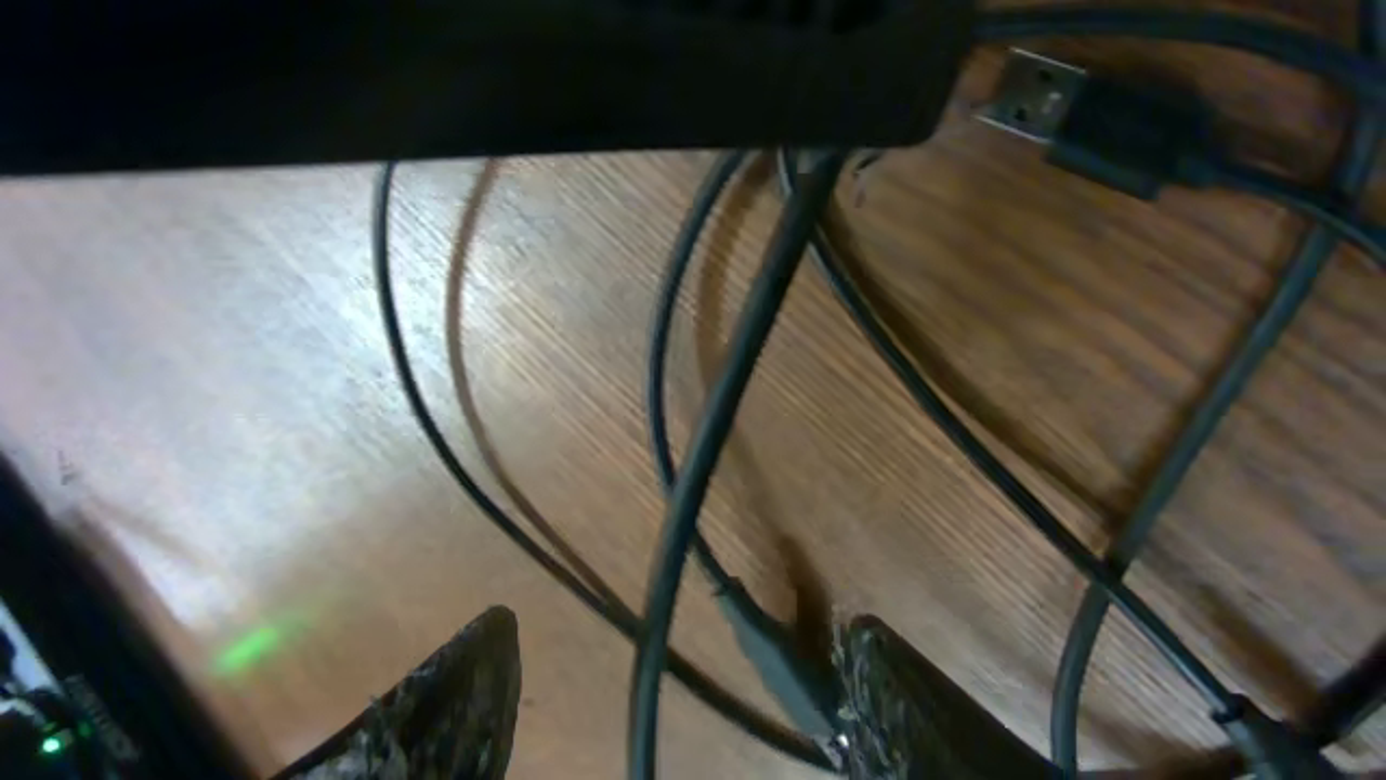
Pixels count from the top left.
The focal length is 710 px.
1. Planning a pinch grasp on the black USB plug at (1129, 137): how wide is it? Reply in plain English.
The estimated width of the black USB plug at (1129, 137) is 1.5 cm.
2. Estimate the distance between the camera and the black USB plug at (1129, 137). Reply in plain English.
Looking through the camera, the black USB plug at (1129, 137) is about 10.7 cm away.
